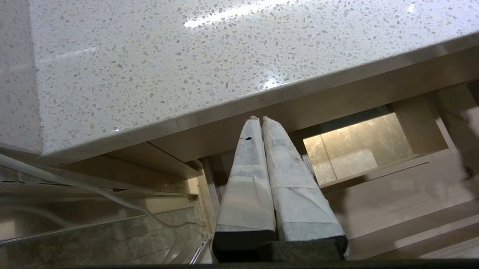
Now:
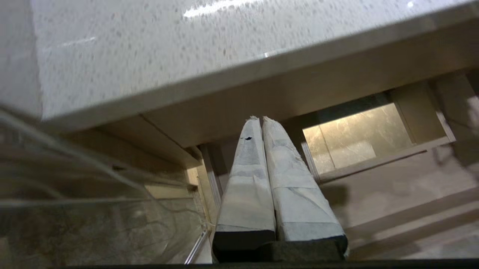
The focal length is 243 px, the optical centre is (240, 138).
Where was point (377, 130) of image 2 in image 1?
[377, 139]
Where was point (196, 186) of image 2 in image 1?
[196, 195]
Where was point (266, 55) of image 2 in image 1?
[269, 88]
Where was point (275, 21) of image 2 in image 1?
[278, 53]
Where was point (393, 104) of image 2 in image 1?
[394, 114]
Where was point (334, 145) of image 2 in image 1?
[335, 153]
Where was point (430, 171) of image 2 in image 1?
[431, 181]
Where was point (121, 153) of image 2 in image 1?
[121, 173]
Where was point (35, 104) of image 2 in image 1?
[35, 139]
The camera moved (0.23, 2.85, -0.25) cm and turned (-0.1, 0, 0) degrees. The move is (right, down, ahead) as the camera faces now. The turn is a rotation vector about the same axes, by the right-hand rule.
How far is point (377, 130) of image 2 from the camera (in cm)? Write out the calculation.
In image 1: (377, 139)
Lens distortion: small
Corrected for the turn = (377, 139) rotated by (0.1, 0, 0) degrees = (377, 139)
Parallax in y = 139 - 130 = 9 px, too small to triangulate
Depth ≈ 80.5 cm
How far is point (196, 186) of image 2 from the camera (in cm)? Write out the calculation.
In image 1: (196, 195)
Lens distortion: small
Corrected for the turn = (196, 195) rotated by (0.1, 0, 0) degrees = (196, 195)
Parallax in y = 195 - 186 = 9 px, too small to triangulate
Depth ≈ 91.6 cm
